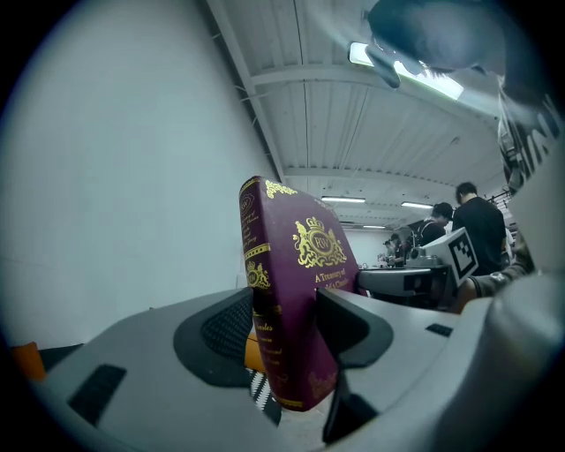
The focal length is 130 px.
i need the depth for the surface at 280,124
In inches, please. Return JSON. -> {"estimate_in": 52.2}
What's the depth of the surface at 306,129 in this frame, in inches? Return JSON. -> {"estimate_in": 54.5}
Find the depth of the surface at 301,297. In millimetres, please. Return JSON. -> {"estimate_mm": 96}
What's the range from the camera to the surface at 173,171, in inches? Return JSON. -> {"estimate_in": 20.3}
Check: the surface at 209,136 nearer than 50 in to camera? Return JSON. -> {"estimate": true}
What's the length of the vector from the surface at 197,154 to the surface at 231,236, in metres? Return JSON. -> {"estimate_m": 0.735}
